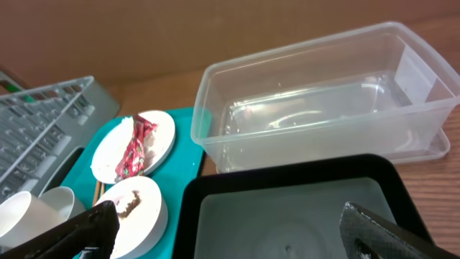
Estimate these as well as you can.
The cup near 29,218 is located 0.387 m from the end effector's fingertips.
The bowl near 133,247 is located 0.260 m from the end effector's fingertips.
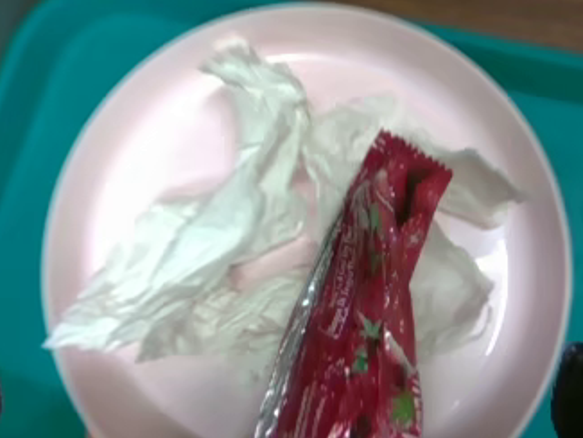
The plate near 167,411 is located 0.134 m from the end effector's fingertips.
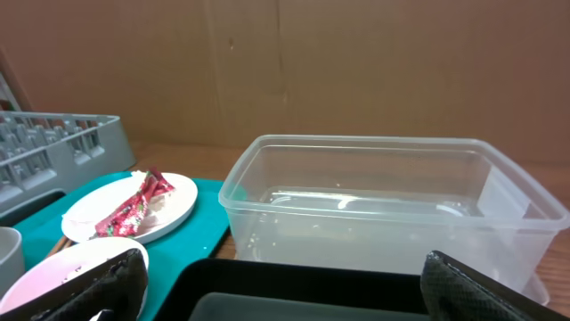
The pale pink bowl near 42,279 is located 0.316 m from the end effector's fingertips.
